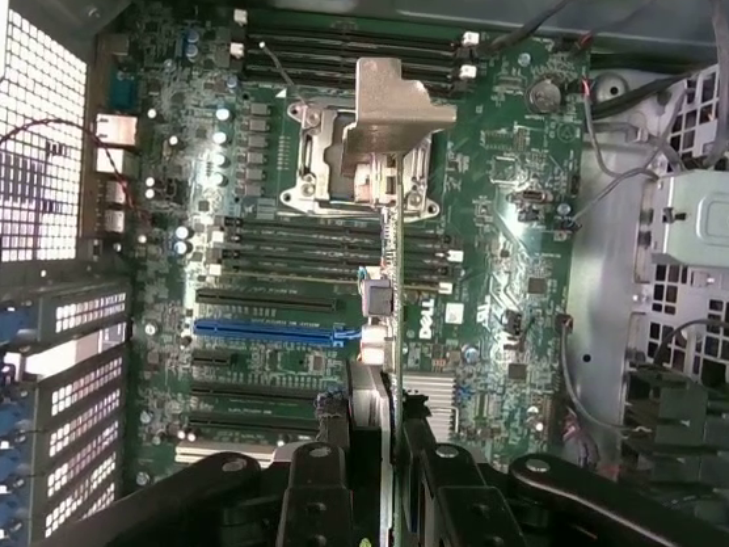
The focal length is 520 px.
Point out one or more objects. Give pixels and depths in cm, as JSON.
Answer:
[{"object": "motherboard", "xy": [504, 205], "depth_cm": 34.1}]

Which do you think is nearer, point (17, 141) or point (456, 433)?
point (17, 141)

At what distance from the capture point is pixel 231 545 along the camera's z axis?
0.097 m

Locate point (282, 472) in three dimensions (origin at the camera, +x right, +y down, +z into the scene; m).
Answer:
(-0.017, 0.042, 0.108)

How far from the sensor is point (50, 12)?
0.774 feet

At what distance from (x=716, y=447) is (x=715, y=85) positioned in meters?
0.213

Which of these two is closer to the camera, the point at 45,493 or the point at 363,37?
the point at 45,493

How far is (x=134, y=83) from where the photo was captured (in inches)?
12.59

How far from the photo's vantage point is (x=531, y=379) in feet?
1.144

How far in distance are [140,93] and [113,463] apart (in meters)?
0.236

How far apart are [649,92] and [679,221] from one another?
0.136 metres

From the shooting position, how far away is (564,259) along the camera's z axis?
0.345m

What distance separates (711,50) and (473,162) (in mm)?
175

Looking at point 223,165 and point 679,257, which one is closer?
point 679,257

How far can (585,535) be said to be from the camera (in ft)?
0.306

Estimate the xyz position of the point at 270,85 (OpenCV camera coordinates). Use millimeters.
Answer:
(-60, -120, 327)

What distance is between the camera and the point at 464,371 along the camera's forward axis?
34.6cm

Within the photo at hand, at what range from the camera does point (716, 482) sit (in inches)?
11.02
